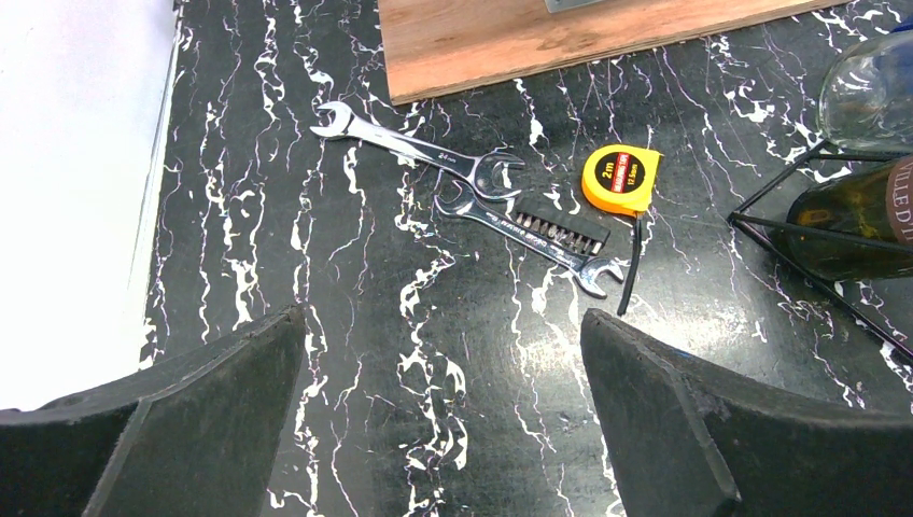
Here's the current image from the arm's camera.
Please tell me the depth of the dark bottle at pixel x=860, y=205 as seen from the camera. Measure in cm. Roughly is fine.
About 29 centimetres

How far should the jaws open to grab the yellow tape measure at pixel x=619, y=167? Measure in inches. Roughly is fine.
About 2 inches

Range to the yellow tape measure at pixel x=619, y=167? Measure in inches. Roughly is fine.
About 15 inches

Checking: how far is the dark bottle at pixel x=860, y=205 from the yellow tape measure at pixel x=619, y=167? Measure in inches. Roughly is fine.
About 6 inches

